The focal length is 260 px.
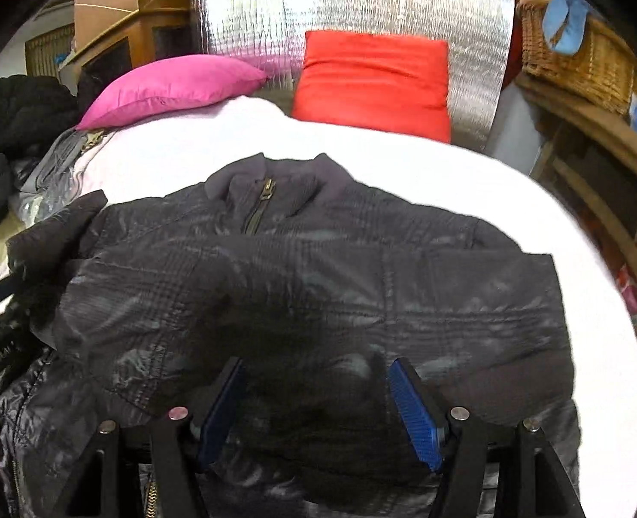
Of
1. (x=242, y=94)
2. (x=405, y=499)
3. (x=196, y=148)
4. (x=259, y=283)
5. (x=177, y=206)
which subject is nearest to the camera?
(x=405, y=499)

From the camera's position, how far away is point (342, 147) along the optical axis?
37.1cm

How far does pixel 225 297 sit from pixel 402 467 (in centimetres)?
13.1

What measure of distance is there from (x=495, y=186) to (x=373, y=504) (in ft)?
1.384

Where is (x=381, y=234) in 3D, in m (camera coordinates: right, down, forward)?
(0.047, -0.019, 0.195)

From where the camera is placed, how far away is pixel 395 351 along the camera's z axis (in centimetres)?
12.5

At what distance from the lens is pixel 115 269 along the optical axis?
0.169 metres

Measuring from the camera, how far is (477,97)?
0.548 meters

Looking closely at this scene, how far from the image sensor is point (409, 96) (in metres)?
0.488

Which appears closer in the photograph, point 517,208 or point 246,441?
point 246,441

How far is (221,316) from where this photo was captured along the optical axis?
5.47 inches

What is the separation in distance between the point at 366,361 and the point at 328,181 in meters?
0.190

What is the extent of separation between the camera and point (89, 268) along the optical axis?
17.1 cm

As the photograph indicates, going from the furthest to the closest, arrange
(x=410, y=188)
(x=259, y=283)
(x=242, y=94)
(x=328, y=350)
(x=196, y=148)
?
(x=242, y=94) > (x=196, y=148) > (x=410, y=188) > (x=259, y=283) > (x=328, y=350)

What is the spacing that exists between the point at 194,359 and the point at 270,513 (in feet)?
0.280

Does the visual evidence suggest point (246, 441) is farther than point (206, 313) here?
No

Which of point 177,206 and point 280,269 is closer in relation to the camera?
point 280,269

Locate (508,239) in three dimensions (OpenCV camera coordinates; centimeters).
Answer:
(15.9, -2.2, 18.0)

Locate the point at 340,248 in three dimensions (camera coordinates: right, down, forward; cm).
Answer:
(1.5, -0.7, 17.8)

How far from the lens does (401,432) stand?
0.095 metres

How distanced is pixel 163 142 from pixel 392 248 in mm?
433

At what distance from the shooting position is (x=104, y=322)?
0.441ft

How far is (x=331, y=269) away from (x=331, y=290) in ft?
0.053
